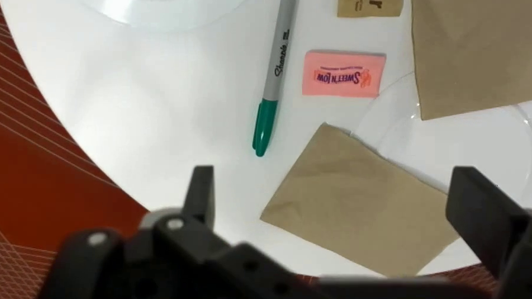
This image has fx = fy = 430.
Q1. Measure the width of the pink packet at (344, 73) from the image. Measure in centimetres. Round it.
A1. approx. 4 centimetres

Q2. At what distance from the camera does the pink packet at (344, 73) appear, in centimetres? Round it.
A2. approx. 34 centimetres

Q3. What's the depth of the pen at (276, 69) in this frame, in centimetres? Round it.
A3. approx. 34 centimetres

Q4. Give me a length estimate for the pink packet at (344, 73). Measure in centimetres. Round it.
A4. approx. 6 centimetres

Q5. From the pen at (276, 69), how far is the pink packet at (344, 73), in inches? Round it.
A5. approx. 2 inches

